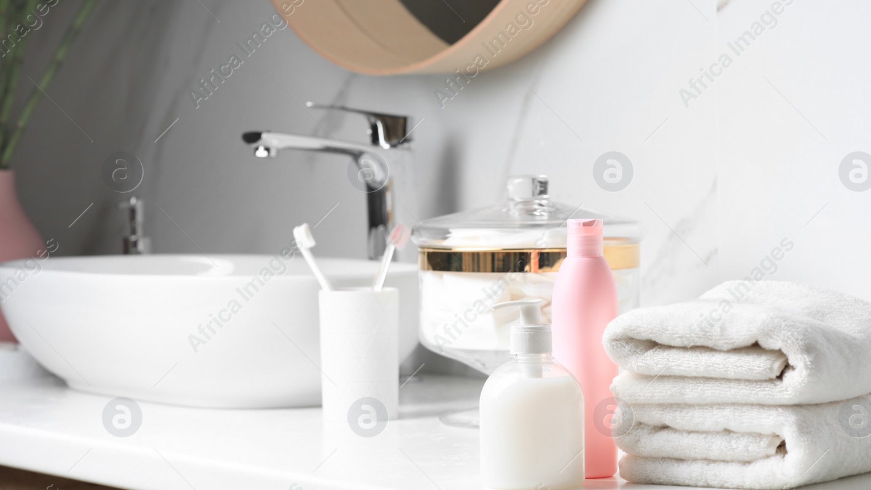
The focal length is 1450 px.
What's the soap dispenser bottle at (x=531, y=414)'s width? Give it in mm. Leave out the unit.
73

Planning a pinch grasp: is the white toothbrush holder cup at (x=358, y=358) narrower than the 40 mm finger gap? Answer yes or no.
No

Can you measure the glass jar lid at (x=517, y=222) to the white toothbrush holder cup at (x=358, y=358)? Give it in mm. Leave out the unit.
199

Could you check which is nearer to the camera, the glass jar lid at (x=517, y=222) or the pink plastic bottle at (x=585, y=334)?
pink plastic bottle

